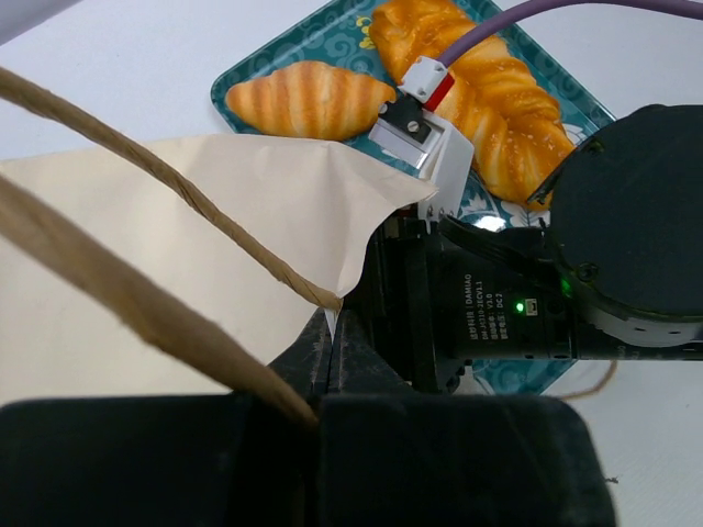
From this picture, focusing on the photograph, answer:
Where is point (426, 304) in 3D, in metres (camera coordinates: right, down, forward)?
(0.032, 0.015, 0.189)

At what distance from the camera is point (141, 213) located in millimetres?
352

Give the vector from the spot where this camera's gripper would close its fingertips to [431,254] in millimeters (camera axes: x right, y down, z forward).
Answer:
(40, -23, 43)

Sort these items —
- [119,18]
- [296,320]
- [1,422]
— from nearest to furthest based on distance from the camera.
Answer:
[1,422] < [296,320] < [119,18]

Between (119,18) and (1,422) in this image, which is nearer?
(1,422)

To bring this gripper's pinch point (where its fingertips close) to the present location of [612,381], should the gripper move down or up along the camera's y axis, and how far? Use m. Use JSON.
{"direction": "down", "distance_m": 0.072}

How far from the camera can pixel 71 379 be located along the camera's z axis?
33.0 cm

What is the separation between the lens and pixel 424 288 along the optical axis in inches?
7.44

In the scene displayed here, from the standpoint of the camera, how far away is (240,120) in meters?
0.384

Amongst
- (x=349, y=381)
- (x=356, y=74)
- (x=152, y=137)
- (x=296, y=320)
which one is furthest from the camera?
(x=152, y=137)

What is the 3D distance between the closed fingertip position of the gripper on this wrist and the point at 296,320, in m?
0.178

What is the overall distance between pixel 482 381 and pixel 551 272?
187 mm

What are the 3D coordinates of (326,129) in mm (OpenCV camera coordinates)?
(-23, -115, 352)

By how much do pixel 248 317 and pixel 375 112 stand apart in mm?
198

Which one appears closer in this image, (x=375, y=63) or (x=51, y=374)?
(x=51, y=374)

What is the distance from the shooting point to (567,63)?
15.64 inches

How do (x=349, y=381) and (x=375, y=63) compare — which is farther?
(x=375, y=63)

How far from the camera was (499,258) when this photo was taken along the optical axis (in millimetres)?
180

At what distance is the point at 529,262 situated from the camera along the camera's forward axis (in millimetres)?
173

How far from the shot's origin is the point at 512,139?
338 mm

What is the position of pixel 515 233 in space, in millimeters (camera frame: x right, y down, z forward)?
(71, -16, 188)

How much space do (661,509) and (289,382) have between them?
1.205 feet

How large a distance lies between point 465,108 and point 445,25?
8.0 centimetres

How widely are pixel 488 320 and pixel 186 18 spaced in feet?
1.364

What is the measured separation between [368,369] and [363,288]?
0.098 m

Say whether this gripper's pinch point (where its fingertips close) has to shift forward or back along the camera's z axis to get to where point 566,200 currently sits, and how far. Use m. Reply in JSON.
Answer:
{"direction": "back", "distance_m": 0.034}

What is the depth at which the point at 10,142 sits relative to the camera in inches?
15.26
